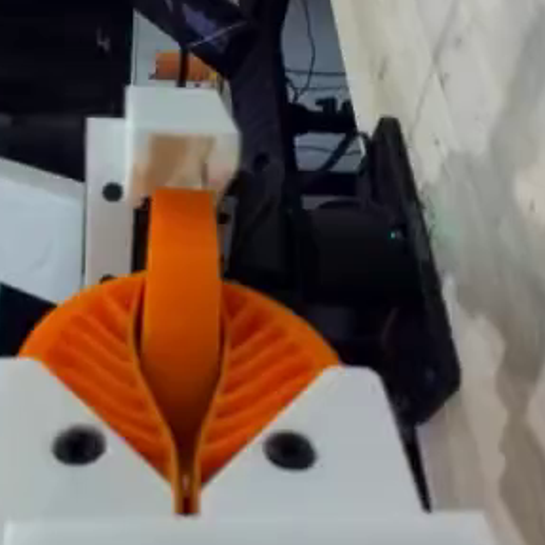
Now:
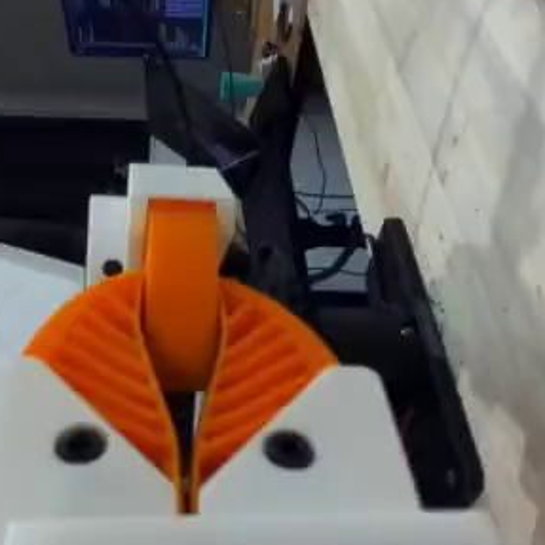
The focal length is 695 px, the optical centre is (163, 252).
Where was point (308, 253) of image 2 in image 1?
[297, 140]
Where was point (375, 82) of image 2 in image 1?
out of view
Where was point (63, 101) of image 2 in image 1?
out of view
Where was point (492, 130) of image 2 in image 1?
[499, 35]
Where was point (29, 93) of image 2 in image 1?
out of view
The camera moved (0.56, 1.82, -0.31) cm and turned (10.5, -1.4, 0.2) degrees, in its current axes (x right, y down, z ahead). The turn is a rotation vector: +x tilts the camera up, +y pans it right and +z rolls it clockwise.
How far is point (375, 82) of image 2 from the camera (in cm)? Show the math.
In image 1: out of view, so can't triangulate
Depth by eye ≈ 55.9 cm
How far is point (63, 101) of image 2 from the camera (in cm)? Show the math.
In image 1: out of view, so can't triangulate
Depth by eye ≈ 296.7 cm
